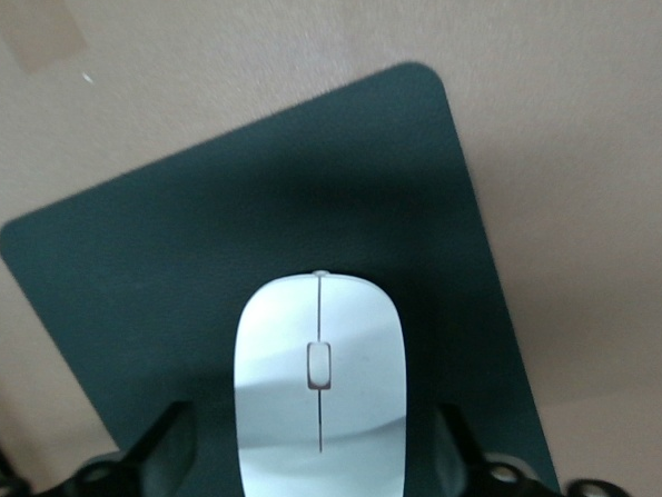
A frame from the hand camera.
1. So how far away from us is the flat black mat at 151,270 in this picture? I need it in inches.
6.1 inches.
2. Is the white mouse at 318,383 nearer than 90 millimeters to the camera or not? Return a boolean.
False
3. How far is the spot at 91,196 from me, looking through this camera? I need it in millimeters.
149 millimeters.
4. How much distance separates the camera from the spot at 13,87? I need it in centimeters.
14.1 centimeters.
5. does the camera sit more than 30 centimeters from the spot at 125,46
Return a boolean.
False
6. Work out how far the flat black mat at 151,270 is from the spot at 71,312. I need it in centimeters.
3.6 centimeters.
